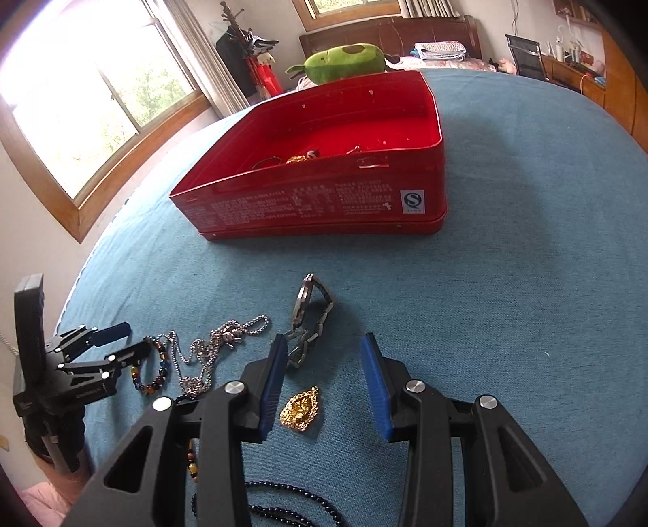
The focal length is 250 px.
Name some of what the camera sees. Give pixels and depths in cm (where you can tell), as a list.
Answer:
- ring-shaped bangle [265, 162]
- gold pendant [301, 408]: 12.6 cm
- silver ball chain [211, 349]
- steel wristwatch [310, 316]
- green plush toy [344, 61]
- open red tin [324, 199]: 16.4 cm

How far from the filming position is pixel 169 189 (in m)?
0.435

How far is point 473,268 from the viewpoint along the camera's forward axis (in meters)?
0.138

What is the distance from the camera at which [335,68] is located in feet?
1.281

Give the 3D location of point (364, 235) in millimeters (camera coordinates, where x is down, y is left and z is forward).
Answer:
(-30, -30, 182)

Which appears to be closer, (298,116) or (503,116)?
(503,116)

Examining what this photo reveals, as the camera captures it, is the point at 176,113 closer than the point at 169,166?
No

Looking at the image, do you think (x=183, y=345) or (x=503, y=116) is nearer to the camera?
(x=183, y=345)

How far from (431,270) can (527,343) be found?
7.7cm

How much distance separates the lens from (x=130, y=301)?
0.256 metres

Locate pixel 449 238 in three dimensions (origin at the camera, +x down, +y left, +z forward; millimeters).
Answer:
(-26, -87, 156)

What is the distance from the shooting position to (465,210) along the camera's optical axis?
0.163 m

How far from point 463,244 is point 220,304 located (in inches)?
7.52

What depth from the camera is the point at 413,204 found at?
14.6 cm

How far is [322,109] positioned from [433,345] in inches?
13.22

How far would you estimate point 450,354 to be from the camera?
117 mm

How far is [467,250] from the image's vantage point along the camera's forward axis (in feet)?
0.479

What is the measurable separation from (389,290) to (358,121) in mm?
275
